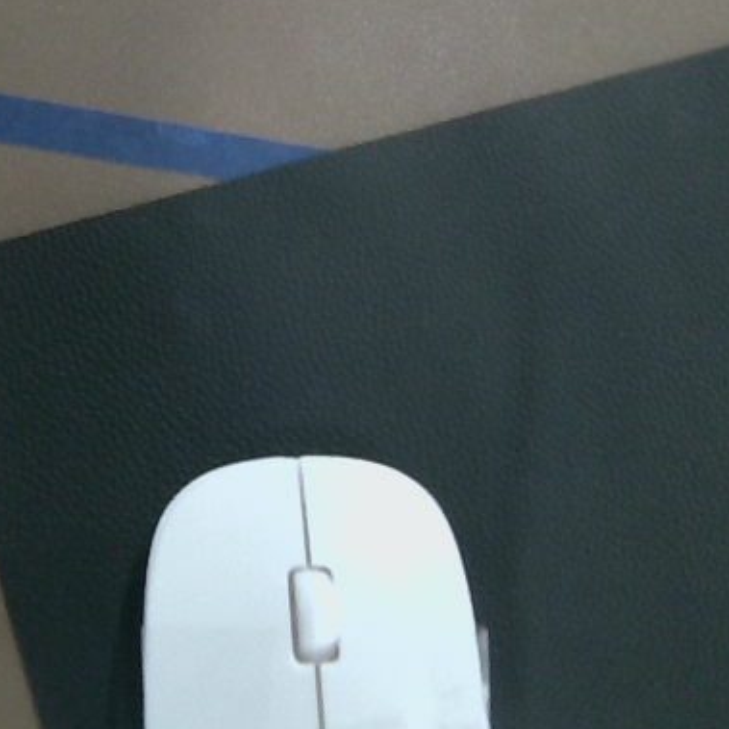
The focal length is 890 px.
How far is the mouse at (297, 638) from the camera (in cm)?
14.7
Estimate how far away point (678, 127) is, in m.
0.189
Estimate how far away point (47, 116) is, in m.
0.179
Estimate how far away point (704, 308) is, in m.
0.184
